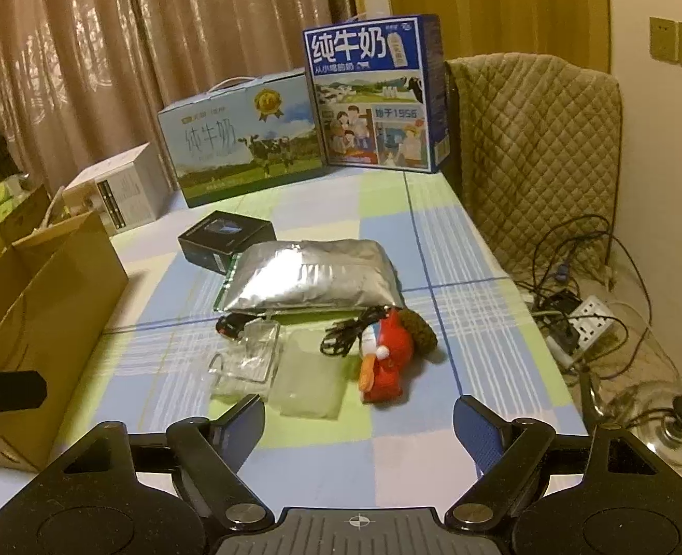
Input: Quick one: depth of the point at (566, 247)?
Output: Around 820 millimetres.
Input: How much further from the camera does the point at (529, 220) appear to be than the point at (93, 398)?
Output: Around 427 millimetres.
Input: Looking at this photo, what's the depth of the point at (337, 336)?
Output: Around 321 millimetres.
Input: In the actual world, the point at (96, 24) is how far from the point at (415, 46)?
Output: Around 1554 millimetres.
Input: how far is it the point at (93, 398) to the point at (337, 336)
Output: Around 296 millimetres.
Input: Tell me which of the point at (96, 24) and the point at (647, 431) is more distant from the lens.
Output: The point at (96, 24).
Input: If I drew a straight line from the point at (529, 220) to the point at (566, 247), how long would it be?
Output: Around 134 millimetres.
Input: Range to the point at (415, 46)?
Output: Around 526 millimetres.
